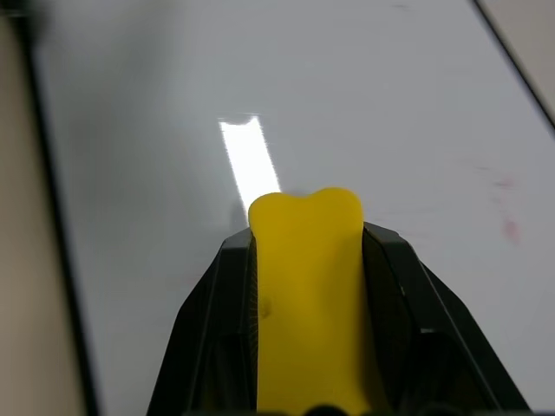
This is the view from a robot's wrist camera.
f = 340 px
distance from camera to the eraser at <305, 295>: 8.3 centimeters
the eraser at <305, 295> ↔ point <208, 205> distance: 4.9 centimeters
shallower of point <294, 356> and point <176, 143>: Point <294, 356>
